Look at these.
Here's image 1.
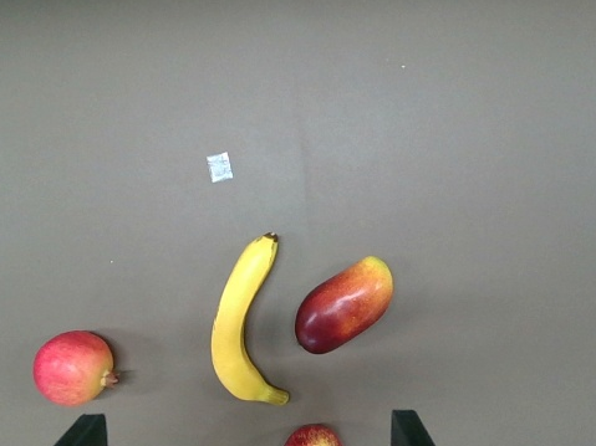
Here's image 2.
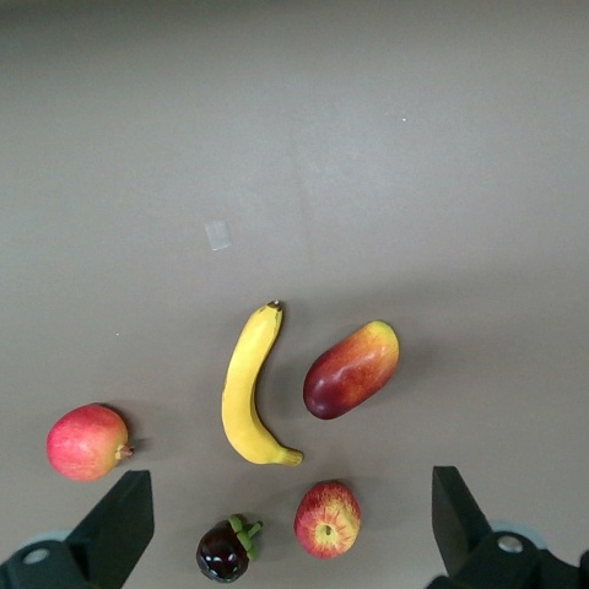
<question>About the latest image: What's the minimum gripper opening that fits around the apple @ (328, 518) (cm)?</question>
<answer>6.7</answer>
